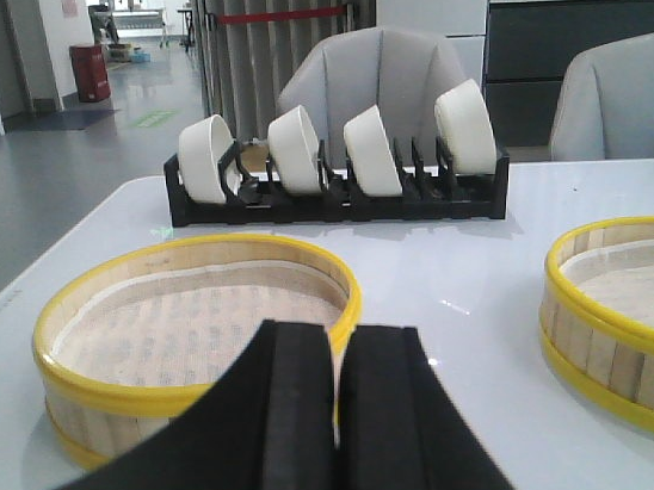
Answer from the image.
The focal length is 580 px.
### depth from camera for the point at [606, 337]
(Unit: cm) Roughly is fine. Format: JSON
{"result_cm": 37}

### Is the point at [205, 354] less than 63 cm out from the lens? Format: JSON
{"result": true}

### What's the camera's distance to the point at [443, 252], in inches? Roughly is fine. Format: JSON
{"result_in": 24}

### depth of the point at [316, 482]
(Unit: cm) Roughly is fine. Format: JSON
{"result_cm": 7}

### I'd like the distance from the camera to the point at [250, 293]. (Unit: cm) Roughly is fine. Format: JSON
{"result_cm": 49}

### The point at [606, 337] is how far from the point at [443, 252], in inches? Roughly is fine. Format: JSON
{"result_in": 10}

